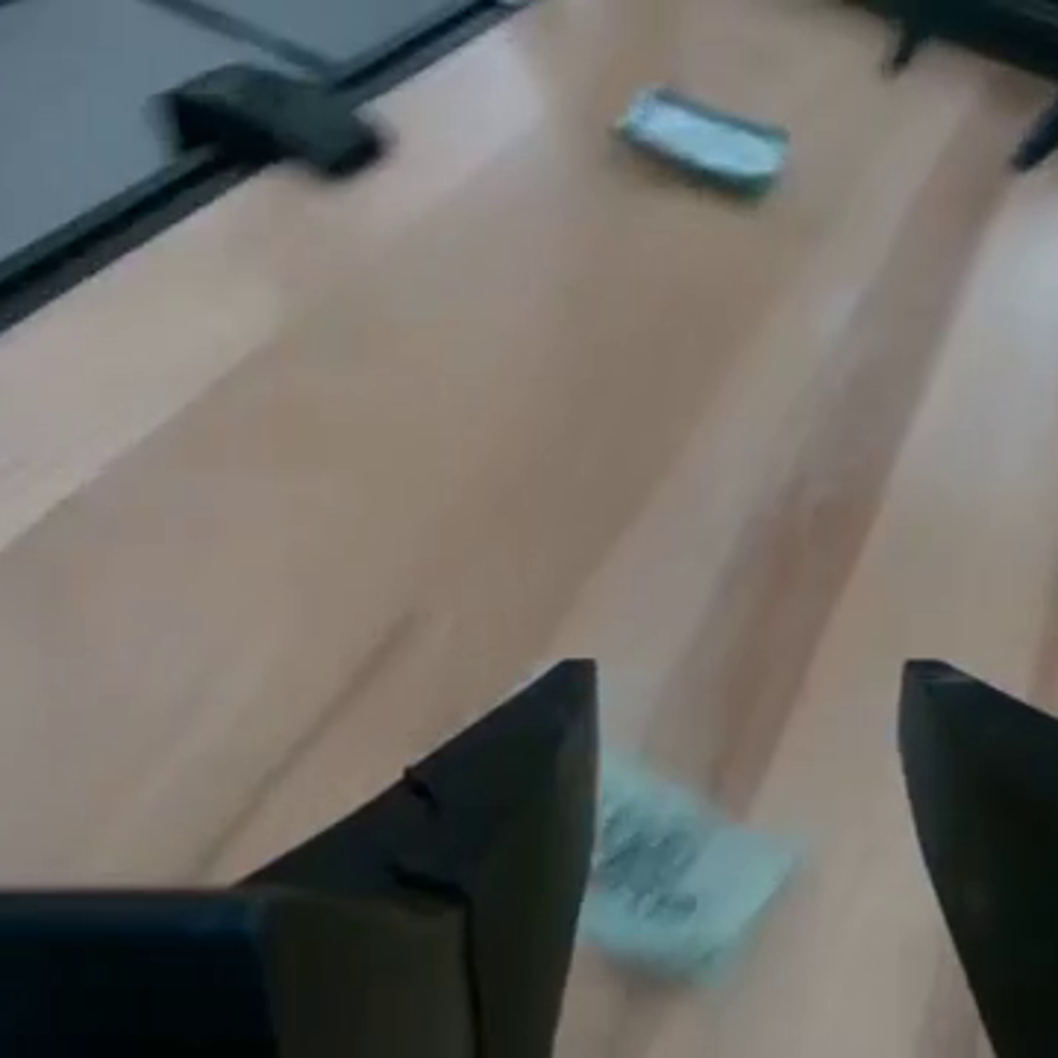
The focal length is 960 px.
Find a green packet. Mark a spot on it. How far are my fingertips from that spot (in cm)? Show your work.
Where the fingertips would meet: at (744, 696), depth ≈ 10.9 cm
Green packet: at (692, 871), depth ≈ 15.3 cm
Forward = object depth - fingertip depth = 15.3 - 10.9 = 4.4 cm
Right of the fingertips ≈ -0.4 cm
Down from the fingertips ≈ 3.6 cm
Distance = sqrt(forward^2 + right^2 + down^2) = sqrt(4.4^2 + (-0.4)^2 + 3.6^2) = 5.7 cm
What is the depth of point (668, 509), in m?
0.202
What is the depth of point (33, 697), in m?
0.152
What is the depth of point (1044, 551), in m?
0.215
